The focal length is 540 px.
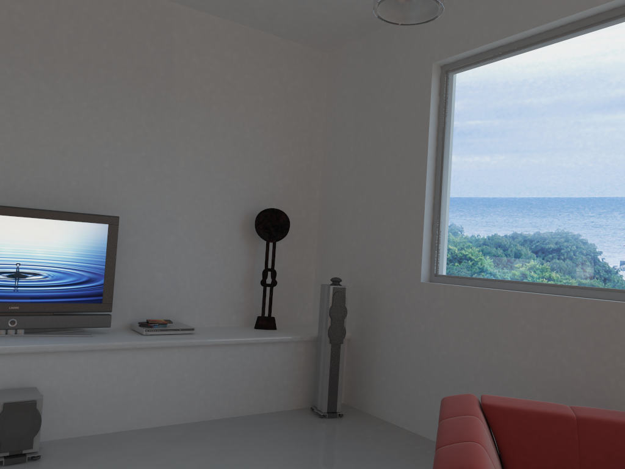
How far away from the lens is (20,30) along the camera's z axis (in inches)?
161

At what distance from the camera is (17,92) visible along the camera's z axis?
407 centimetres

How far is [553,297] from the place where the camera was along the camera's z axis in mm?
3435

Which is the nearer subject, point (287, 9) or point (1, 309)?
point (1, 309)

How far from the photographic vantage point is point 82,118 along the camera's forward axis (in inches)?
171

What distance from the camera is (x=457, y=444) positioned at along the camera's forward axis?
2.02 m

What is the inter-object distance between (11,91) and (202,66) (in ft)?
5.19

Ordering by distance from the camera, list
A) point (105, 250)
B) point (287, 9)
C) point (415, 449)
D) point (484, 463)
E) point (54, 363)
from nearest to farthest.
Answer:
point (484, 463) → point (54, 363) → point (415, 449) → point (105, 250) → point (287, 9)

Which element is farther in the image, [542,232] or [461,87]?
[461,87]

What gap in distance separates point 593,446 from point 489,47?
2.93 meters

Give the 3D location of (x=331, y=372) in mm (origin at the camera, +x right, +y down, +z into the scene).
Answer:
(158, 1167, 4589)

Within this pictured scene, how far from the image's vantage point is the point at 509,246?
3.87m

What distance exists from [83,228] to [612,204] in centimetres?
366

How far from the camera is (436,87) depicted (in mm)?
4481

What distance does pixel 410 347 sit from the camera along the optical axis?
4424 millimetres

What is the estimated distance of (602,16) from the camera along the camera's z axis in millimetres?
3417

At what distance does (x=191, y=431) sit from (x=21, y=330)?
1431 millimetres

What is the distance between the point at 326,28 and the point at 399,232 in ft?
6.81

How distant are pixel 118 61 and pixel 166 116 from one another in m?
0.58

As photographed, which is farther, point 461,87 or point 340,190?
point 340,190

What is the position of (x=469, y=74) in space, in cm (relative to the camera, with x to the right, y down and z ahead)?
(125, -127, 429)

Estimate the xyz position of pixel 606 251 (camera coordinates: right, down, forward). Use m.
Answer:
(1.80, 0.10, 3.31)

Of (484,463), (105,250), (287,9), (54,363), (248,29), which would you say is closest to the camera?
(484,463)
